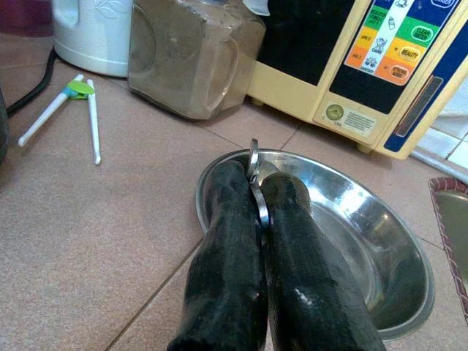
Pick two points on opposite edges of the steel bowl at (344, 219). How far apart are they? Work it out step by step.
True size ≈ 14.8 cm
Edges: (293, 153), (424, 321)
Apparent size = √((424 − 293)² + (321 − 153)²) = 213 px
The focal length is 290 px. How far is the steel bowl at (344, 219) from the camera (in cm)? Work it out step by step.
Depth = focal length × true size / apparent size = 290 × 14.8 / 213 = 20.2 cm
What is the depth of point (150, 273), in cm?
16.2
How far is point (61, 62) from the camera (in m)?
0.334
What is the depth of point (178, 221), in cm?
19.8
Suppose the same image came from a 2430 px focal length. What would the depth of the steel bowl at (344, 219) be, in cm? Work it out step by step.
Depth = focal length × true size / apparent size = 2430 × 14.8 / 213 = 168.8 cm
